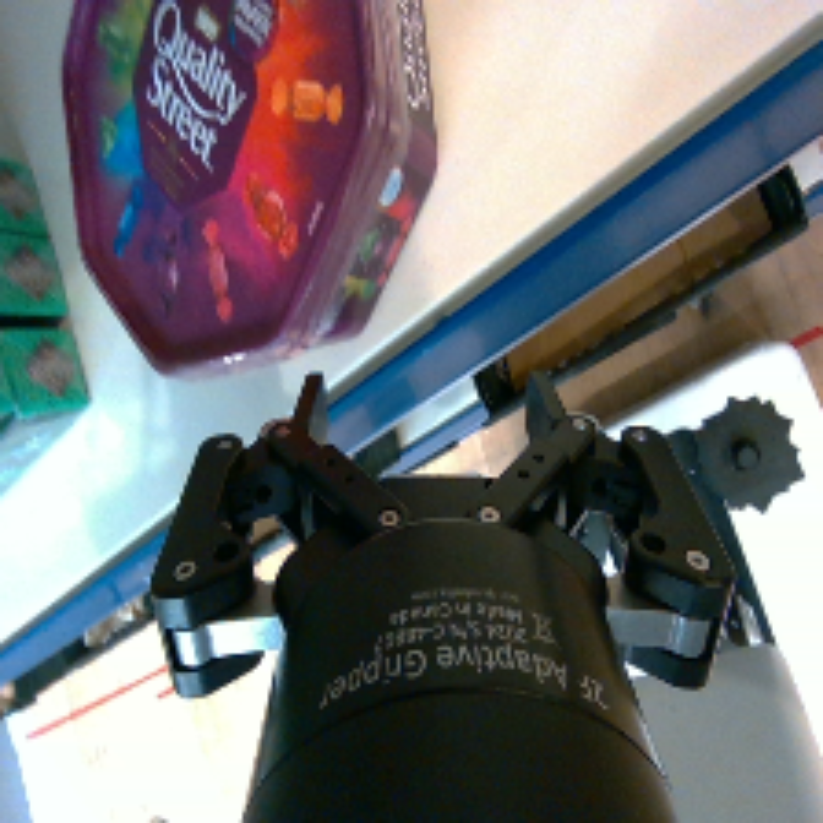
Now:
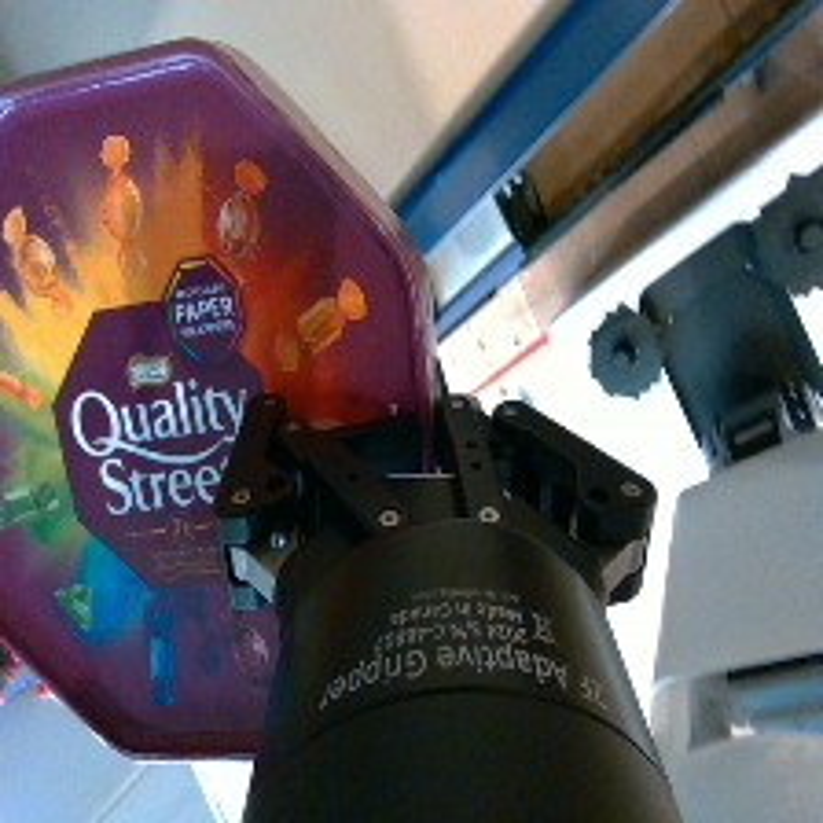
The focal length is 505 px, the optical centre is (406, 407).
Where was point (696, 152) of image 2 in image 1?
[649, 356]
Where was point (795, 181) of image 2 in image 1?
[733, 404]
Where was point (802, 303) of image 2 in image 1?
[737, 516]
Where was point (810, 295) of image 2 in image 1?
[744, 510]
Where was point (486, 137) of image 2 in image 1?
[477, 324]
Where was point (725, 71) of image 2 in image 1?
[679, 300]
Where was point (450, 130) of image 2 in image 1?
[443, 309]
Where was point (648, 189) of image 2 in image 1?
[605, 378]
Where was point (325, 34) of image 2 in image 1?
hidden
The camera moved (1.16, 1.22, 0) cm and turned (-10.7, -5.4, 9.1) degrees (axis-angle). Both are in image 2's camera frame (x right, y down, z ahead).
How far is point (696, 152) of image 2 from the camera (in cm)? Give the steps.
Same point in image 1: (649, 356)
Lens distortion: too large to triangulate
Depth by eye ≈ 87.0 cm
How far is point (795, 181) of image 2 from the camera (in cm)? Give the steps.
Same point in image 1: (733, 404)
Lens distortion: too large to triangulate
Depth by eye ≈ 69.3 cm
